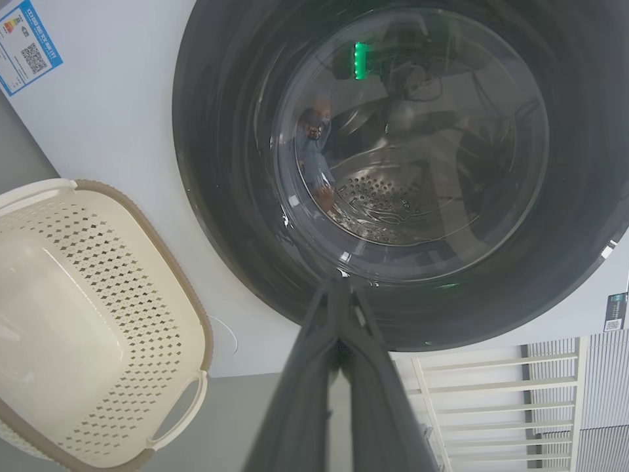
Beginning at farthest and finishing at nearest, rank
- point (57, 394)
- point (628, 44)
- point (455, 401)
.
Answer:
1. point (455, 401)
2. point (57, 394)
3. point (628, 44)

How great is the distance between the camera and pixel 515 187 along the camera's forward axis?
354mm

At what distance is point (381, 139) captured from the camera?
39.5 centimetres

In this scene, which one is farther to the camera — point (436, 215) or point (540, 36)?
point (436, 215)

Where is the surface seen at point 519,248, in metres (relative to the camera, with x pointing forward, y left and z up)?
(0.365, -0.249, -0.015)

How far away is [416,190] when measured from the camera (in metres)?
0.41

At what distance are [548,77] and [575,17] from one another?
0.05 m

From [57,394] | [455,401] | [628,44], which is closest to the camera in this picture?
[628,44]

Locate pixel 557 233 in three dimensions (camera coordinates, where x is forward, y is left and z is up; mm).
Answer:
(338, -279, 3)

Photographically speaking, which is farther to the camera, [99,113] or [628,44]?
[99,113]

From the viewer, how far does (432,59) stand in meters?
0.34

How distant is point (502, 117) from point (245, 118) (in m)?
0.29

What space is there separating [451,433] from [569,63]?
1.76 m

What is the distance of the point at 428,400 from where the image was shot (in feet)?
4.80

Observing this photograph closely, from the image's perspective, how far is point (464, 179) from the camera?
14.94 inches

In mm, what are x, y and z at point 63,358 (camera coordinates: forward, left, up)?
(439, 332, -163)

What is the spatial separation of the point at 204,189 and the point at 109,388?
28.4 centimetres

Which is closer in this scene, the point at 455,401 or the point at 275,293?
the point at 275,293

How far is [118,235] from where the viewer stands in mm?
461

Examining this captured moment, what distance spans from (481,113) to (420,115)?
0.07m

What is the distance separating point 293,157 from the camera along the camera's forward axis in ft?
1.37

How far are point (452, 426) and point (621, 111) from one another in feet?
5.50

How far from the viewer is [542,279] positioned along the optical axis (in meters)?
0.35
